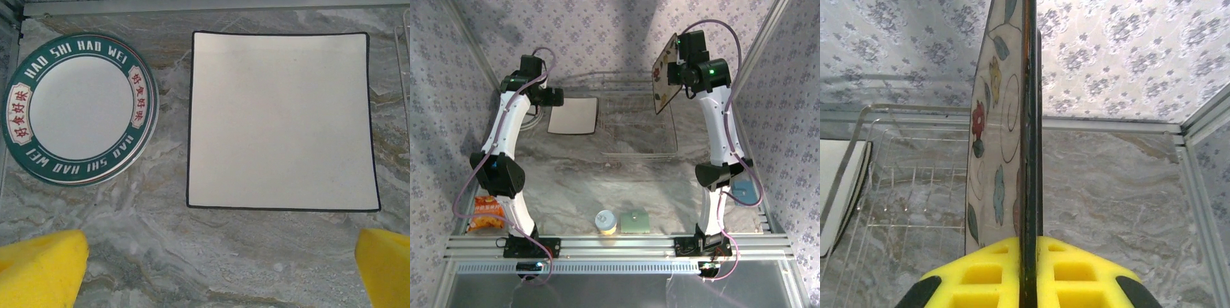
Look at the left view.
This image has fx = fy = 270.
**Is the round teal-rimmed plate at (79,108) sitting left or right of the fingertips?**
Left.

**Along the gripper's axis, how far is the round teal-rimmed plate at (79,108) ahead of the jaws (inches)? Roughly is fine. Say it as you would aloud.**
Ten inches.

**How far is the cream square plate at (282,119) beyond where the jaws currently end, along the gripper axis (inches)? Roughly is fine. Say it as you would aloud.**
Ten inches.

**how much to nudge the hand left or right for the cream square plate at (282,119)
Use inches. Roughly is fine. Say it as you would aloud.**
Right by three inches.

